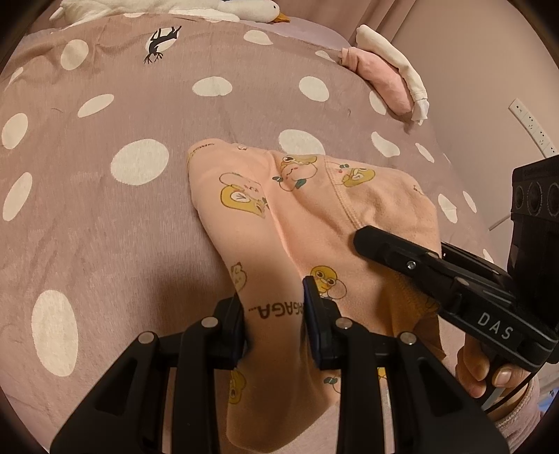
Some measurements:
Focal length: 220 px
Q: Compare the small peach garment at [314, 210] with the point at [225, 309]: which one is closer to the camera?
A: the point at [225, 309]
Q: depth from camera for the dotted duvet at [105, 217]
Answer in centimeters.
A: about 14.0 centimeters
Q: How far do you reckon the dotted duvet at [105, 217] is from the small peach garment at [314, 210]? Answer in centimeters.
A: about 17.7 centimeters
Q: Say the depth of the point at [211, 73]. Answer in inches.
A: about 11.4 inches
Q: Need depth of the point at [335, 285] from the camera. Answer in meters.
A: about 0.127 meters
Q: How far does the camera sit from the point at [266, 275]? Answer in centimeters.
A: about 9.5 centimeters
